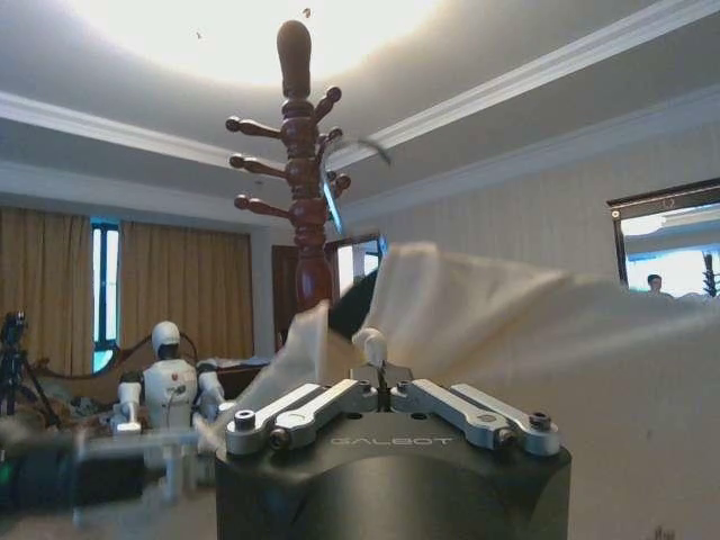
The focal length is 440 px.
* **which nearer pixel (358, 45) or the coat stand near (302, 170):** The coat stand near (302, 170)
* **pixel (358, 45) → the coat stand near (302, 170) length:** 1.69 meters
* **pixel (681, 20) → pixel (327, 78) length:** 1.88 meters
